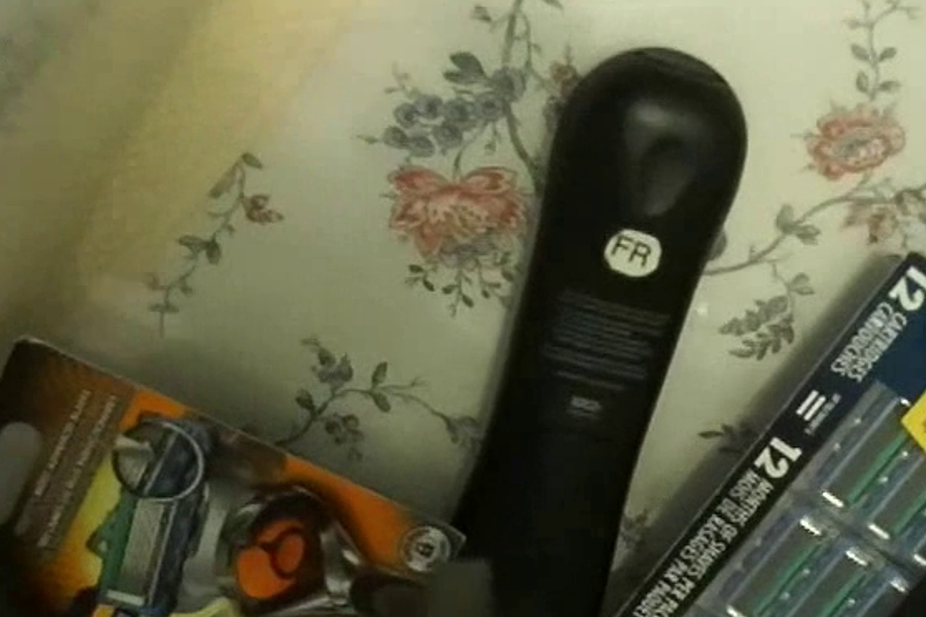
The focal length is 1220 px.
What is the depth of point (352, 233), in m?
0.342
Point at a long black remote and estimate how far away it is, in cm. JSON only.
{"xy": [646, 160], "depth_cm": 31.1}
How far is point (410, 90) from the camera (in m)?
0.330
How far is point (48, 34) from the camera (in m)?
0.293
